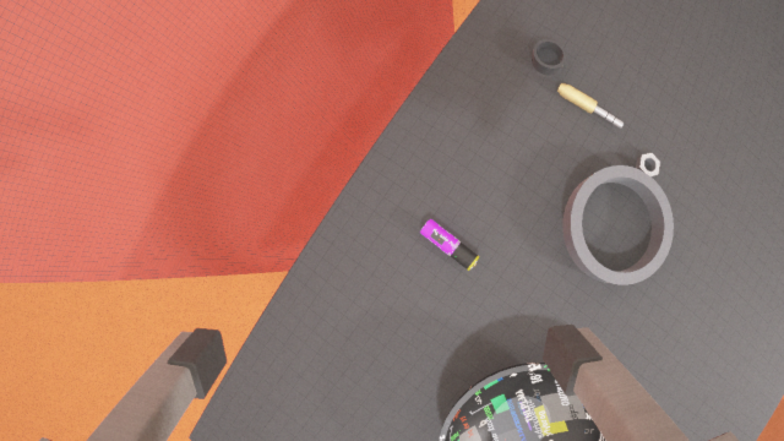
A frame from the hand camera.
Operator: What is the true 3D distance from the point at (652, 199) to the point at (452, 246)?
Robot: 17.5 cm
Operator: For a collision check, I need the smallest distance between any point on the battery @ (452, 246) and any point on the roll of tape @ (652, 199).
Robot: 7.3 cm
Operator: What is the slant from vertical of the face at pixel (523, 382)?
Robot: 52 degrees
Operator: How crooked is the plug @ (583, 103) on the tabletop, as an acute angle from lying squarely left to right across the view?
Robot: 32 degrees
